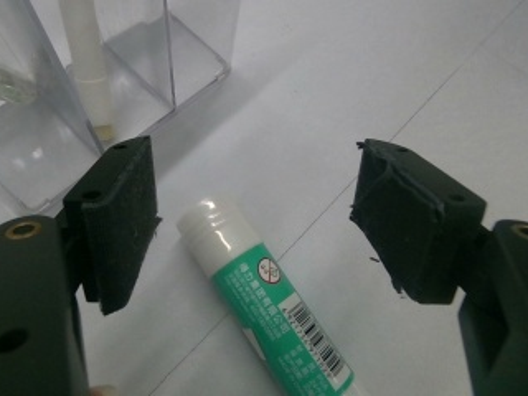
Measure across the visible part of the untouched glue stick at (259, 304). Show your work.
Physical size ≈ 2.4 cm
Opposite edges: (237, 321), (291, 283)
Apparent size = √((291 - 237)² + (321 - 283)²) = 66 px
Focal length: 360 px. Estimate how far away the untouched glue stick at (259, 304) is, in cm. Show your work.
Distance = focal length · physical size / apparent size = 360 · 2.4 / 66 = 13.1 cm
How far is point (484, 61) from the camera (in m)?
0.211
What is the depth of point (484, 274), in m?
0.073
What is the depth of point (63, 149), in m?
0.164
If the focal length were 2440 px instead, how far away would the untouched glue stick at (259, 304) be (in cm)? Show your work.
Distance = focal length · physical size / apparent size = 2440 · 2.4 / 66 = 88.7 cm
